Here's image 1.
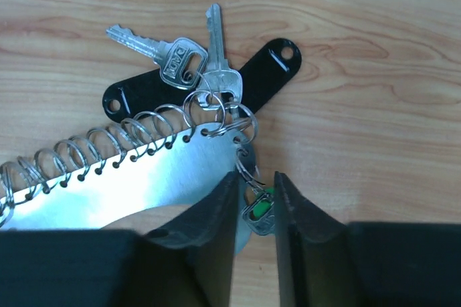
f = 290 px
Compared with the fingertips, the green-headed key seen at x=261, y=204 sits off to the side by 0.01 m to the right.
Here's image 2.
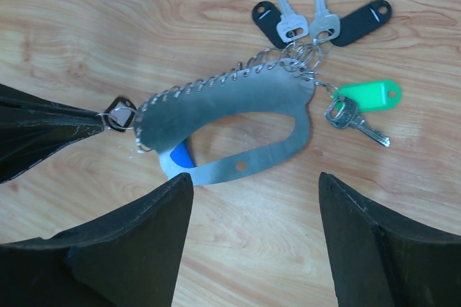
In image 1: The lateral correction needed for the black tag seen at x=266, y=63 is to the right.
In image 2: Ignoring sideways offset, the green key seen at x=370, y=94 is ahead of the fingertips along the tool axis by 0.08 m.
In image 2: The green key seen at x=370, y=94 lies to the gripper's right.
